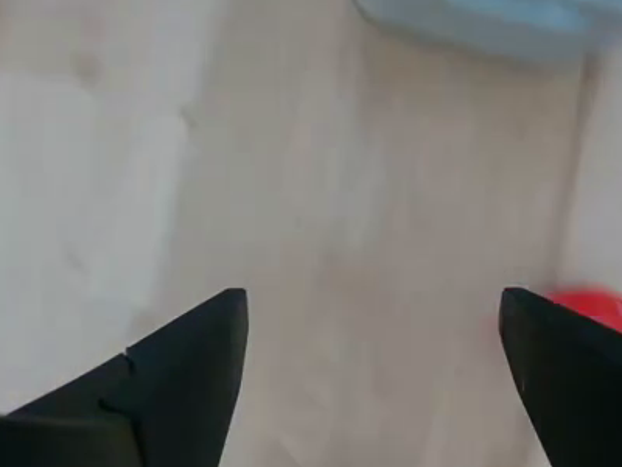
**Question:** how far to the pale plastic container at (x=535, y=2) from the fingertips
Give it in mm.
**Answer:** 139 millimetres

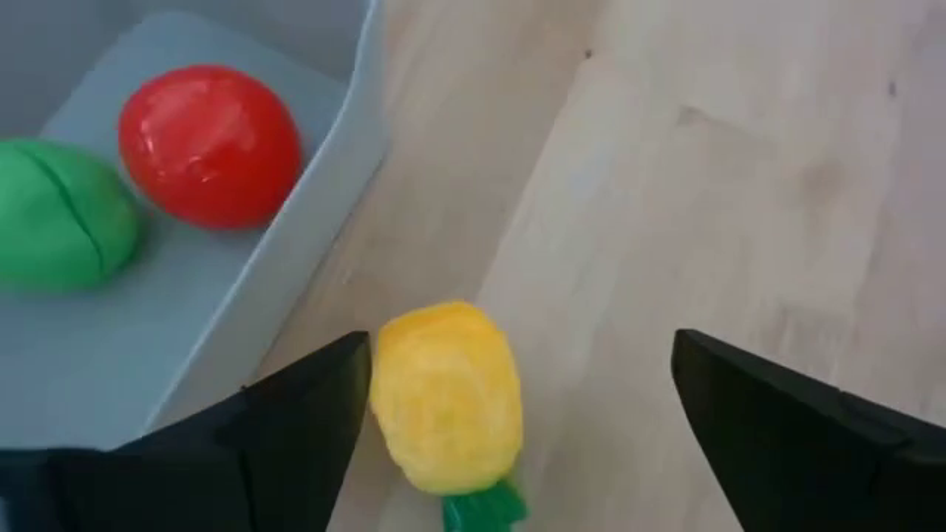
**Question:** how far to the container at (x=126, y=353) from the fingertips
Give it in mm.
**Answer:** 151 millimetres

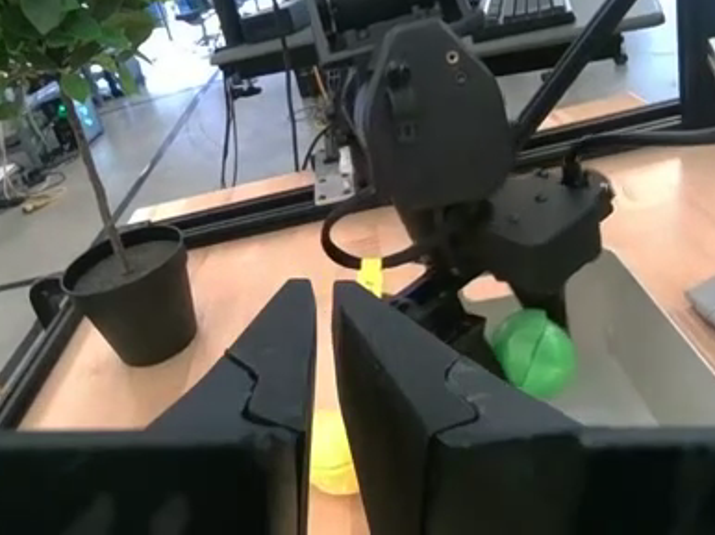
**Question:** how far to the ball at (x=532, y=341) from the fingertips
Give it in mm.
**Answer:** 279 millimetres

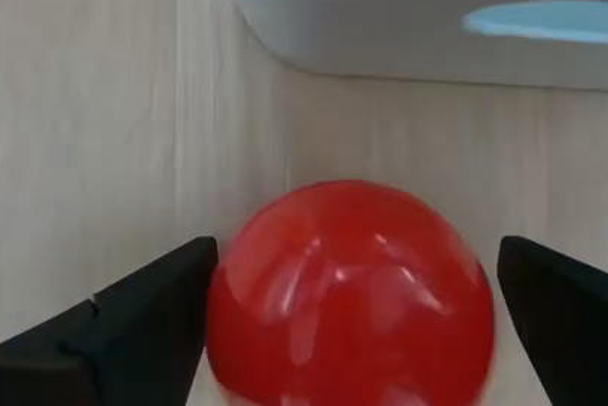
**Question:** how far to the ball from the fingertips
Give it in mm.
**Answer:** 31 millimetres

